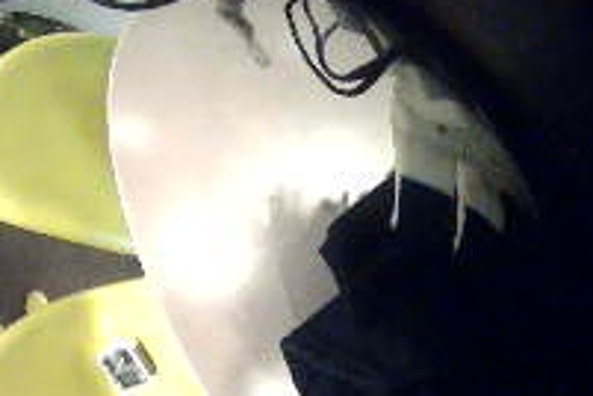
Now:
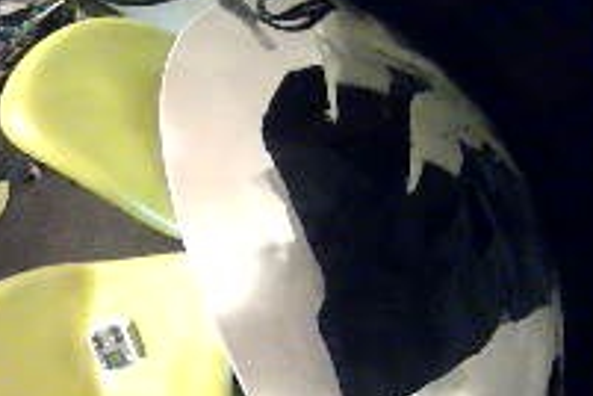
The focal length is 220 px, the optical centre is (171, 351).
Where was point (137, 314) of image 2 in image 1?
[142, 334]
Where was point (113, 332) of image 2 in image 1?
[122, 354]
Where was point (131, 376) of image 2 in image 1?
[146, 394]
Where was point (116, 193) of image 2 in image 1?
[95, 238]
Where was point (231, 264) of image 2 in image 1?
[214, 342]
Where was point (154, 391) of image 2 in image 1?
out of view
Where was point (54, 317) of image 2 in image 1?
[63, 350]
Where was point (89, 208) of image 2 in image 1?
hidden
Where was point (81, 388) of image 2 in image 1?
out of view
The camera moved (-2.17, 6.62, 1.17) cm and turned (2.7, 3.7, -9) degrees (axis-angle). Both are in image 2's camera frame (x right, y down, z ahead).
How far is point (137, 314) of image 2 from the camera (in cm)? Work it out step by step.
Same point in image 1: (142, 334)
Lens distortion: small
Without the rotation = (142, 334) rotated by (-2.7, -3.7, 9) degrees = (130, 339)
Parallax in y = 339 - 314 = 25 px
Pixels from centre = 339 - 351 = -12 px
Depth = (focal length * move down - pixels from centre * move ahead) / parallax = (220 * 6.62 - (-12) * 1.17) / 25 = (1456.4 - (-14.04)) / 25 = 1470.44 / 25 = 58.8 cm
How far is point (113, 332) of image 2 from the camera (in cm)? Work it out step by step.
Same point in image 1: (122, 354)
Lens distortion: small
Without the rotation = (122, 354) rotated by (-2.7, -3.7, 9) degrees = (106, 356)
Parallax in y = 356 - 332 = 24 px
Pixels from centre = 356 - 351 = 5 px
Depth = (focal length * move down - pixels from centre * move ahead) / parallax = (220 * 6.62 - 5 * 1.17) / 24 = (1456.4 - 5.85) / 24 = 1450.55 / 24 = 60.4 cm
